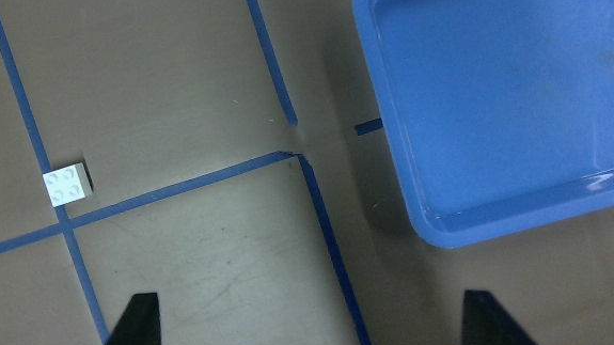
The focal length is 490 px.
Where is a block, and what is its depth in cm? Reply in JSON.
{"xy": [66, 184], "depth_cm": 47.6}
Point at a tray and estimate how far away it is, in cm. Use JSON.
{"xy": [487, 31], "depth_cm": 47.0}
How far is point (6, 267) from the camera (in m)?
0.482
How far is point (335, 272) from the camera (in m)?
0.480
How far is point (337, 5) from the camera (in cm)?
47.1
